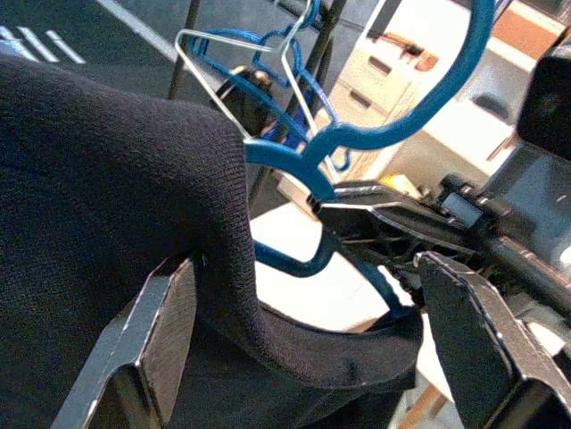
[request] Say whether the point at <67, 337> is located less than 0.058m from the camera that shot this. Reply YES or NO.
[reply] NO.
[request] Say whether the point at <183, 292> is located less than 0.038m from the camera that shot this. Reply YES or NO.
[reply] NO.
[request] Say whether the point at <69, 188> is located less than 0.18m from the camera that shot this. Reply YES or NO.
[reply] YES.
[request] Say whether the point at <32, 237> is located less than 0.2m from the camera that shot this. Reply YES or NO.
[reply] YES.
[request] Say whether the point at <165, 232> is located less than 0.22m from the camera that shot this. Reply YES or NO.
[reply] YES.
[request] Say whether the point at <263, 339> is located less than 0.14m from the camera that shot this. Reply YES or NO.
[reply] YES.
